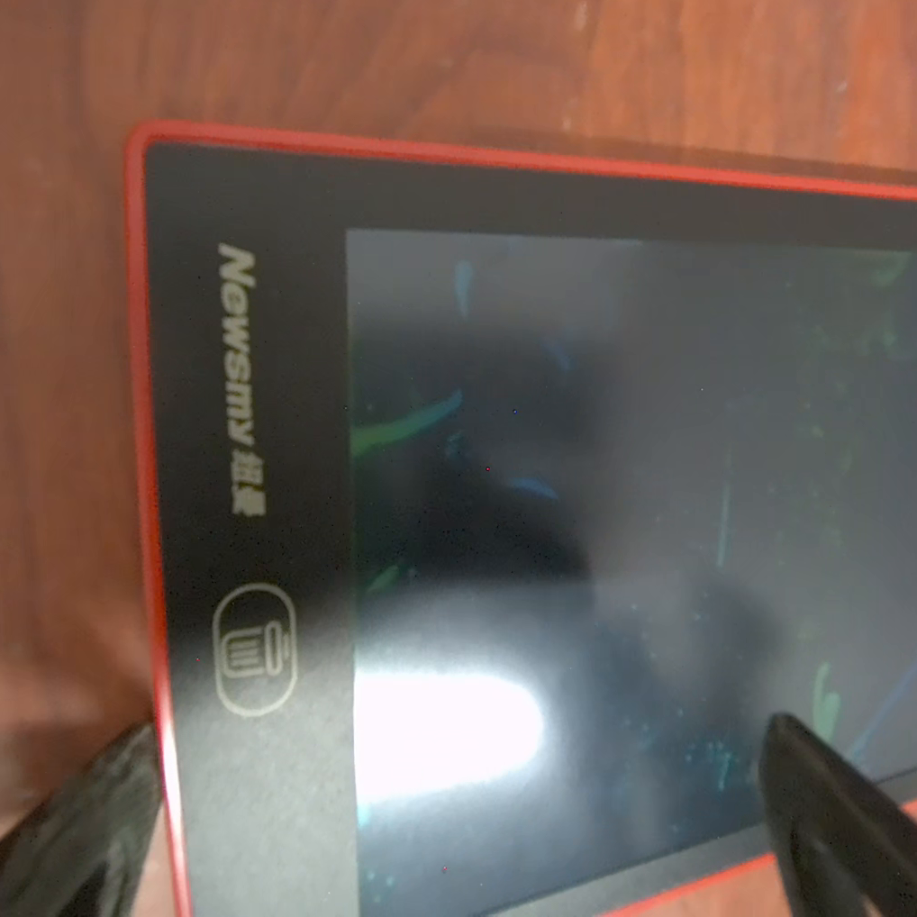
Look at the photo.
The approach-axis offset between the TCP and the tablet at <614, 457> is 2.6 centimeters.
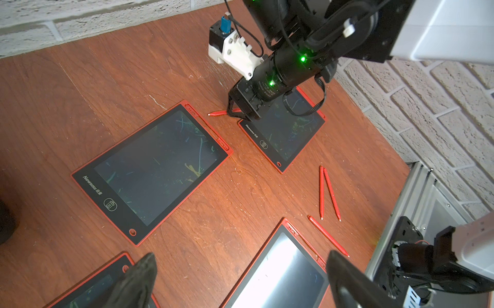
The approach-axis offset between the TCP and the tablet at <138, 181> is 17.6 centimeters.
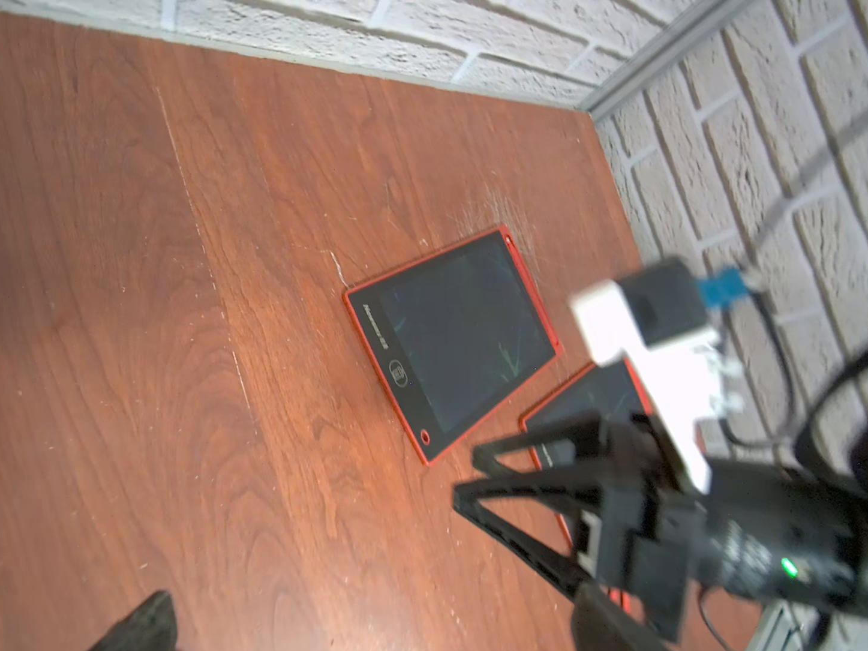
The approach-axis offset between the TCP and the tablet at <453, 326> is 27.2 centimeters.
